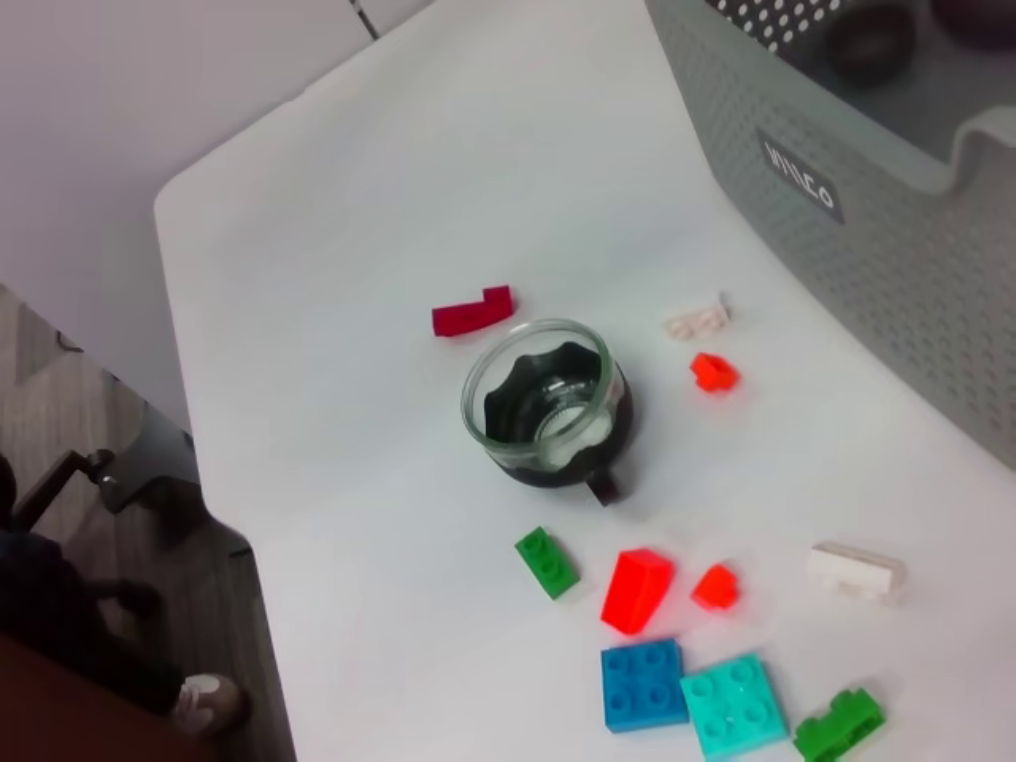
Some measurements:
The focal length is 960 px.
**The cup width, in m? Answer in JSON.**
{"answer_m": 0.08}

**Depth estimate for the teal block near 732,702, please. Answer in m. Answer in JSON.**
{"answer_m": 0.36}

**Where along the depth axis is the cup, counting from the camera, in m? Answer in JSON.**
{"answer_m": 0.48}

